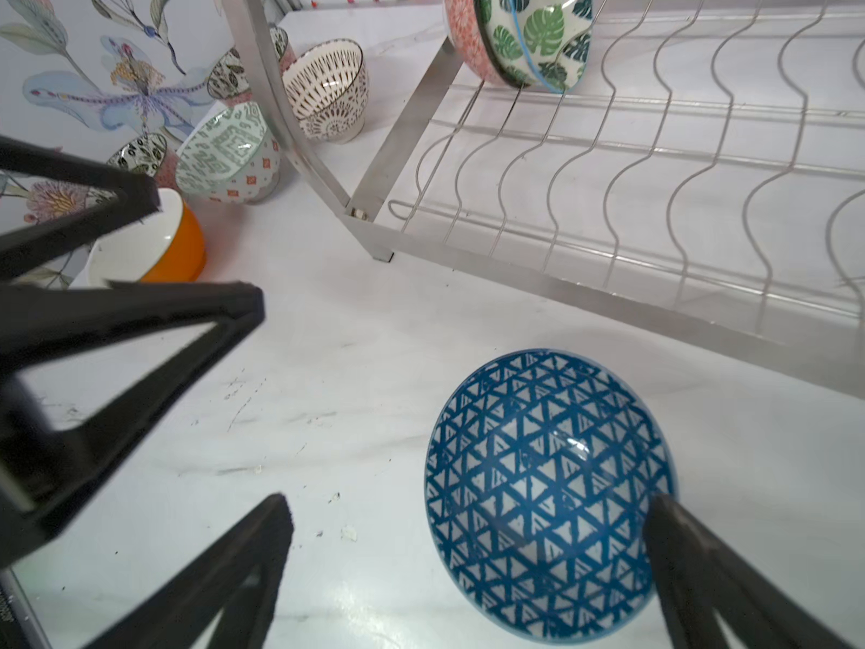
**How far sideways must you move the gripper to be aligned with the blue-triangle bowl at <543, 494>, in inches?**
1.9 inches to the right.

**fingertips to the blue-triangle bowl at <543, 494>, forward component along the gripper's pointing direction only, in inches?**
3.2 inches.

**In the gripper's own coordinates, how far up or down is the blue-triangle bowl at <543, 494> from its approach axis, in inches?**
4.0 inches down.

